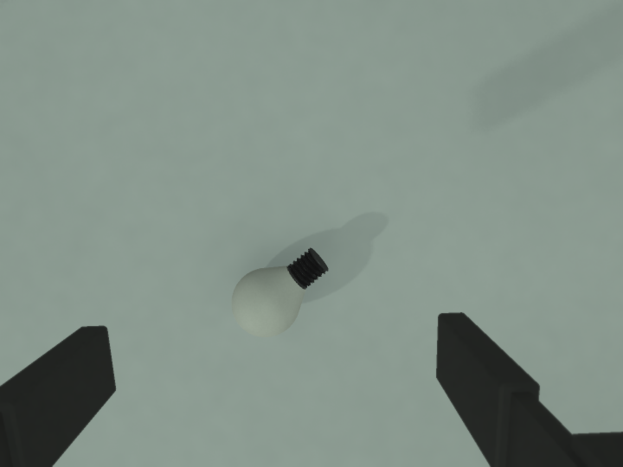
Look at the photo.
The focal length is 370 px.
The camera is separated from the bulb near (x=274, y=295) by 16.1 centimetres.
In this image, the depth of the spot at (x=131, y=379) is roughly 19.8 centimetres.
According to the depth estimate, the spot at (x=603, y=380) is 21.0 centimetres from the camera.
